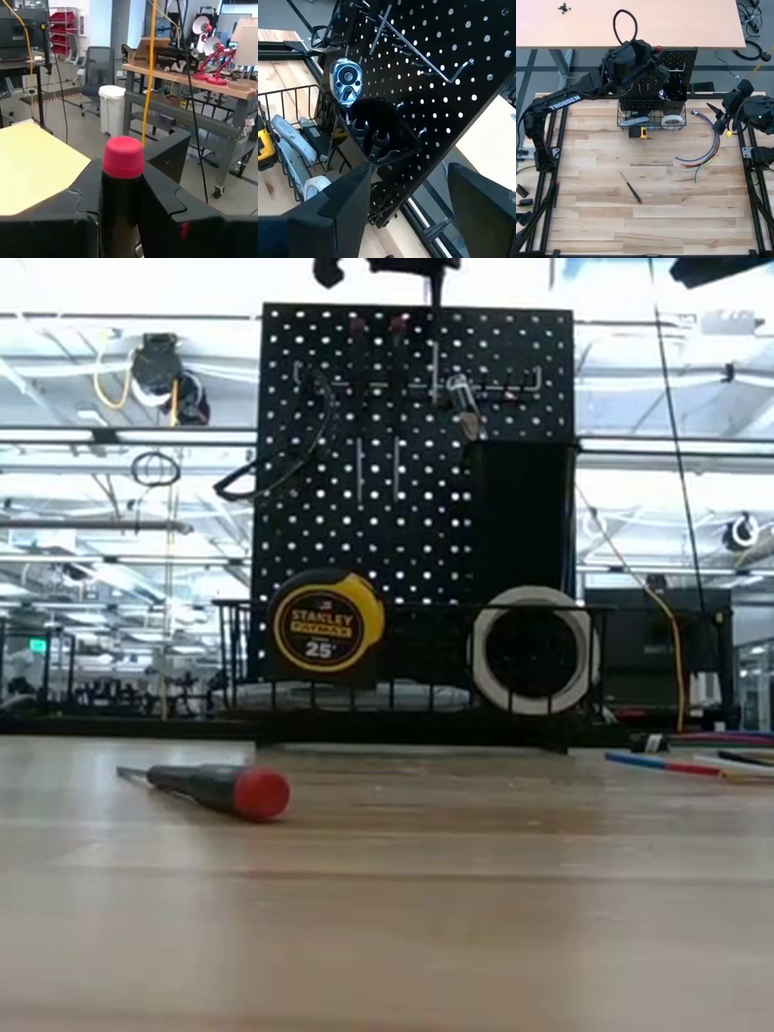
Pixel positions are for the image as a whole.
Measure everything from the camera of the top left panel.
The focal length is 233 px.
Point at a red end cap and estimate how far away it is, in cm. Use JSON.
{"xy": [123, 155], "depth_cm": 8.3}
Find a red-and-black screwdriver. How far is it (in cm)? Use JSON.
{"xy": [123, 182], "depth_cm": 8.4}
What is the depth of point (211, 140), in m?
2.216
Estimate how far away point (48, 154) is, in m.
1.240
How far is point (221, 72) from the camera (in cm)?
191.7
